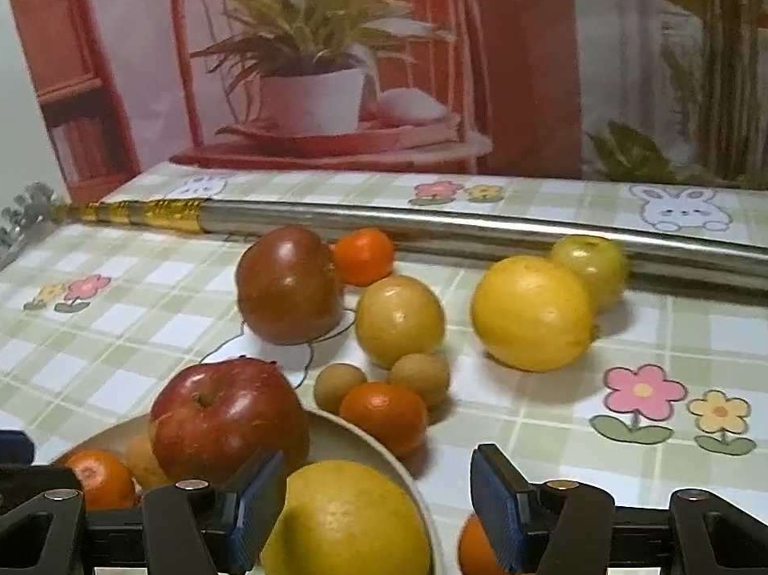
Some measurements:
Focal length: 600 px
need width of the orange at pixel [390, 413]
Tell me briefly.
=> 25 millimeters
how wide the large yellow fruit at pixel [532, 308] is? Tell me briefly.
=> 58 millimeters wide.
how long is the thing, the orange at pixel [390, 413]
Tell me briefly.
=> Probably 37 millimeters.
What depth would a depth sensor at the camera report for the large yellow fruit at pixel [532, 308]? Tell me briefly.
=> Depth: 266 millimeters.
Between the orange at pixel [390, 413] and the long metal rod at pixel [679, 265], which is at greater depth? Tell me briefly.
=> It's the long metal rod.
